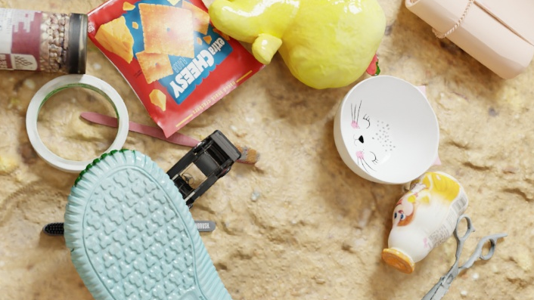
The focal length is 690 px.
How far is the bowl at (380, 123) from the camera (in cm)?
73.1
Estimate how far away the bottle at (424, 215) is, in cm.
71.9
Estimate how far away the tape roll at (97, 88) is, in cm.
65.4
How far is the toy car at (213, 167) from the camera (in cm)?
66.7
